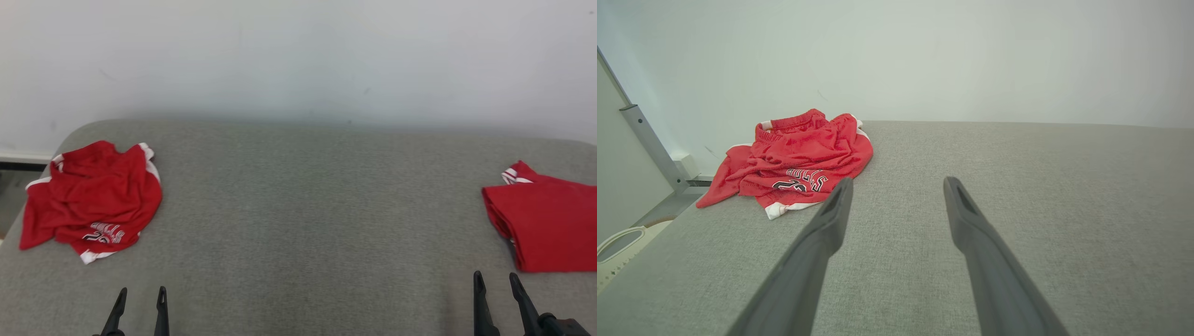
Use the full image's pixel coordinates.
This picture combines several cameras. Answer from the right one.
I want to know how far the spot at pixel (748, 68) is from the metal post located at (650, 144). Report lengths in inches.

As the crow flies, the spot at pixel (748, 68) to the metal post located at (650, 144) is 15.7 in.

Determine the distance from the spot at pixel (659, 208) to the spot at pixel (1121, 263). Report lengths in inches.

The actual distance between the spot at pixel (659, 208) and the spot at pixel (1121, 263) is close to 41.9 in.

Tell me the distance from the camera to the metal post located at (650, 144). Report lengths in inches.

In this image, the depth of the metal post located at (650, 144) is roughly 25.4 in.

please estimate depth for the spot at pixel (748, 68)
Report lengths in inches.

The distance between the lens and the spot at pixel (748, 68) is 23.7 in.

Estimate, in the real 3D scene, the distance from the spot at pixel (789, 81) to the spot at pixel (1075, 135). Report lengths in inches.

Measured in 3D, the distance from the spot at pixel (789, 81) to the spot at pixel (1075, 135) is 26.6 in.

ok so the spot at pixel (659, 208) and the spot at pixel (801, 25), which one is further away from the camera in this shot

Depth comparison of the spot at pixel (659, 208) and the spot at pixel (801, 25): the farther is the spot at pixel (659, 208).

